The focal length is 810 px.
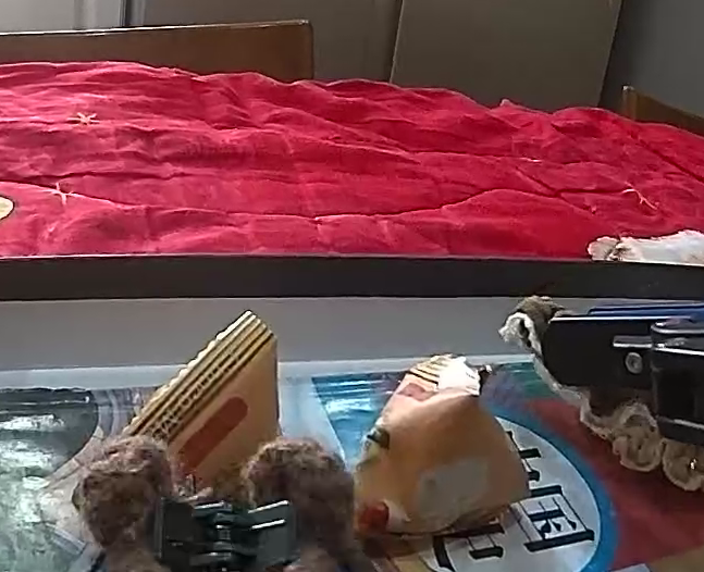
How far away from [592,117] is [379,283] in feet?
1.43

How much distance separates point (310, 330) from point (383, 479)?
83 millimetres

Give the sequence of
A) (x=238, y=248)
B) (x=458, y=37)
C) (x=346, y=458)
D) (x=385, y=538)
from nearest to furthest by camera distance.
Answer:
(x=385, y=538) → (x=346, y=458) → (x=238, y=248) → (x=458, y=37)

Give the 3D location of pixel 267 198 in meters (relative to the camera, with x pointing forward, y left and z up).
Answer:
(0.391, 0.040, 0.043)

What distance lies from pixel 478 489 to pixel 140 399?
10.1 cm

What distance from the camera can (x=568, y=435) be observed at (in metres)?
0.26

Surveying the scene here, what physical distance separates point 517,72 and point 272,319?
1.35 m

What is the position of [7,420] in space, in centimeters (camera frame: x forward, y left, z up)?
(20.9, 9.6, -3.7)

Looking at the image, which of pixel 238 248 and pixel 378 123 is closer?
pixel 238 248

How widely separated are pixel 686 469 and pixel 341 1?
1.26 metres

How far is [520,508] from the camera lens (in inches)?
8.77

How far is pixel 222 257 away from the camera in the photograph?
0.820ft

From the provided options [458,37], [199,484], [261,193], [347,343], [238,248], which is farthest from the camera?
[458,37]

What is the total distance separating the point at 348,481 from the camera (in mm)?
146

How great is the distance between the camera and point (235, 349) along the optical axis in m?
0.18

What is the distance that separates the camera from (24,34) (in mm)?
664

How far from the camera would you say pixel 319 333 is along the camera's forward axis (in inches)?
10.44

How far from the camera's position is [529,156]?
1.744 ft

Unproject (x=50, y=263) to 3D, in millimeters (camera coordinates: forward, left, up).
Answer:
(229, 89, 8)

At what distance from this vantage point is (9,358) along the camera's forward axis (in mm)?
228

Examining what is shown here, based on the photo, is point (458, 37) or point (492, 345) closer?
point (492, 345)

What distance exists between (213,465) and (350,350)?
0.10 m

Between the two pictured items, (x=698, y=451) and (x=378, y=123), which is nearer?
(x=698, y=451)
